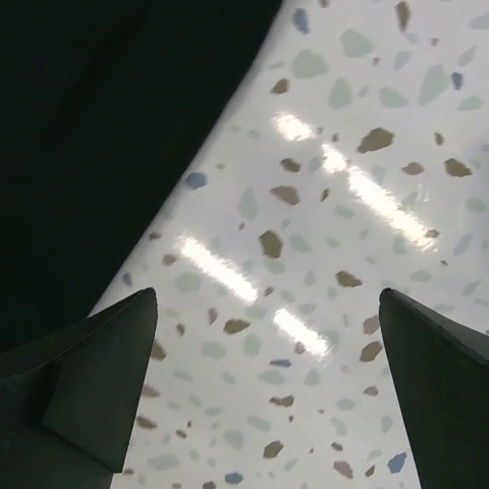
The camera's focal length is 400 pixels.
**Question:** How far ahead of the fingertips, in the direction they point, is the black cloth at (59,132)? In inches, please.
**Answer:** 6.3 in

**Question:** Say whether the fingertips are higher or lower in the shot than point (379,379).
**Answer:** higher

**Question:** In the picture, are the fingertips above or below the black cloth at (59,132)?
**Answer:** below

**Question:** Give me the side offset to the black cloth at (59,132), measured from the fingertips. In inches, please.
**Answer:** left 5.8 in

